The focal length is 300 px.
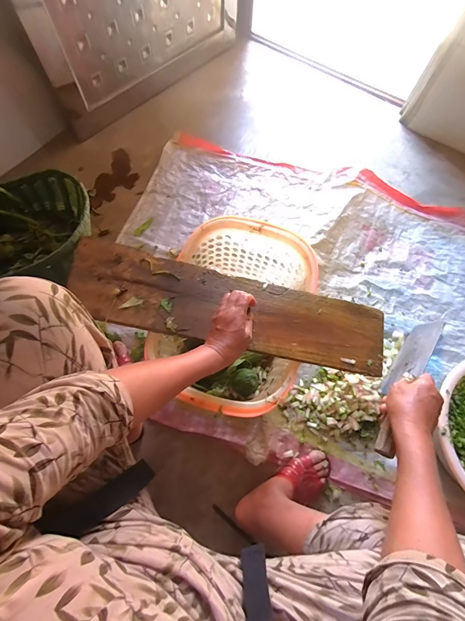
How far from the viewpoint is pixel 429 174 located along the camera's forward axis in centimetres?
105.6

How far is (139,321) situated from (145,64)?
101.7cm

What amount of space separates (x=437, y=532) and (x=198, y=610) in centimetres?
24.9

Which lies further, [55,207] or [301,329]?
[55,207]

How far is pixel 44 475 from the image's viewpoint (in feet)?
0.794

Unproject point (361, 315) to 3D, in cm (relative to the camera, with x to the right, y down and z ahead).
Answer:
(25.5, 1.0, 59.2)

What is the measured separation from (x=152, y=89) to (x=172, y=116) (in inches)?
4.94

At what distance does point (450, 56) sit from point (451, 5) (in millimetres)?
797

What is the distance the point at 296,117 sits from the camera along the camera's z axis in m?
1.168

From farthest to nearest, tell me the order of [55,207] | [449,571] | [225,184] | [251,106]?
[251,106], [225,184], [55,207], [449,571]

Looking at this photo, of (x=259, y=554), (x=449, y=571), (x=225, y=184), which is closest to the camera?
(x=449, y=571)

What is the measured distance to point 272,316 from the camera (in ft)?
1.903

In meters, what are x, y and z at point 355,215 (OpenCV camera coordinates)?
(0.382, -0.295, 0.929)

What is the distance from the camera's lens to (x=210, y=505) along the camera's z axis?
0.666m

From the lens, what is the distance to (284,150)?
1089mm

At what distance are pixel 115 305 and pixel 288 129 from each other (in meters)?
0.984

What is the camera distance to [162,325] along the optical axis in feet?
1.820

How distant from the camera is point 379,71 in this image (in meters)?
1.564

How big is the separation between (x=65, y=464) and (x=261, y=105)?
4.409ft

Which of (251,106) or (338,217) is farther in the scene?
(251,106)

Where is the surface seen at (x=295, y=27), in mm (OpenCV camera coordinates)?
(296, -1324, 1400)

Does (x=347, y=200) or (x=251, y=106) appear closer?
(x=347, y=200)

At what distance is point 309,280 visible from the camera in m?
0.640
